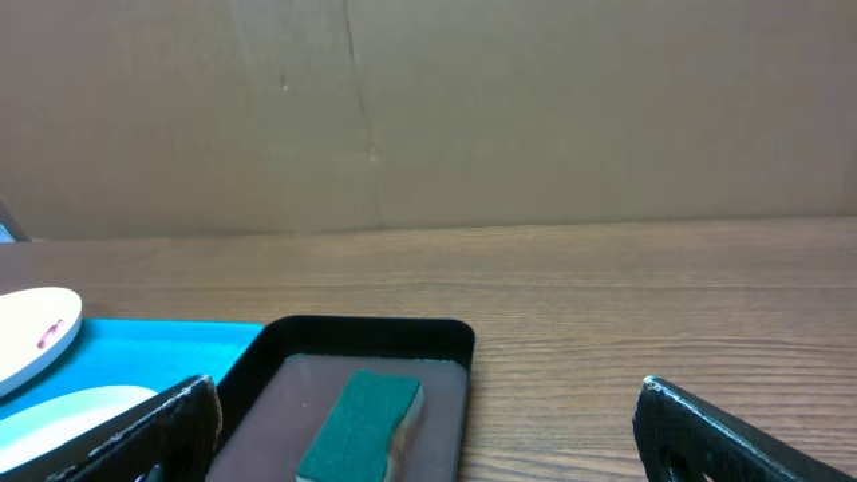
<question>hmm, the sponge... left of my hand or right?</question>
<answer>Left.</answer>
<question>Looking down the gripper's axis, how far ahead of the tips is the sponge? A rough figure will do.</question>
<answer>12 centimetres.</answer>
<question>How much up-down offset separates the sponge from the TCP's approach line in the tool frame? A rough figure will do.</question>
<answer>Down 16 centimetres.</answer>
